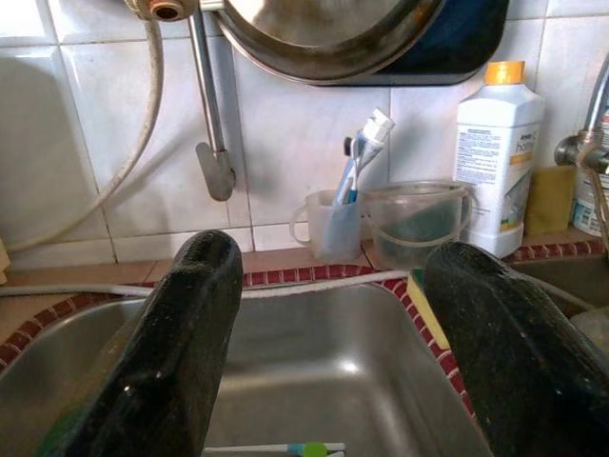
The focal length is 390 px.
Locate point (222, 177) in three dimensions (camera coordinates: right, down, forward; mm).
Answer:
(-95, -52, 428)

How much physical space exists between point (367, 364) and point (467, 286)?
430mm

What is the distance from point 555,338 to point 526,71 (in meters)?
0.54

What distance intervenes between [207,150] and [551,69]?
447 millimetres

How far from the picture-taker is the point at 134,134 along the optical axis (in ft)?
1.54

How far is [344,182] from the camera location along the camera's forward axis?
1.456 feet

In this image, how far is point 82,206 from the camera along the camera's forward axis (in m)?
0.49

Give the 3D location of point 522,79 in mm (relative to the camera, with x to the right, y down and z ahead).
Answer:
(239, -160, 421)

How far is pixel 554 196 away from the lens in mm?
517

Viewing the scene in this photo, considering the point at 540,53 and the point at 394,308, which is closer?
the point at 394,308

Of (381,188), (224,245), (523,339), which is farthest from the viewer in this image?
(381,188)

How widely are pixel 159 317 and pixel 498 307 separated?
0.202 ft

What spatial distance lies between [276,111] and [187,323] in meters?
0.44

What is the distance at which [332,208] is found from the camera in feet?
1.51

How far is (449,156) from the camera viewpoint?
20.35 inches

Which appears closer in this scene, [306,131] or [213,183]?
[213,183]

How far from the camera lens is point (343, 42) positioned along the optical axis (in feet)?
1.25

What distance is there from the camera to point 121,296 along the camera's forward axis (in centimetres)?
45.8

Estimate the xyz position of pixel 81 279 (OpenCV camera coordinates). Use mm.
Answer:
(-287, 70, 483)

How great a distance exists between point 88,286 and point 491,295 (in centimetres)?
48.7

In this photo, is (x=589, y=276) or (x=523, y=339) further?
(x=589, y=276)

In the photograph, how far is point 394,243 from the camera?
427 millimetres

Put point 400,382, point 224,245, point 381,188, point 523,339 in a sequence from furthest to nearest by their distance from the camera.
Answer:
point 381,188
point 400,382
point 224,245
point 523,339
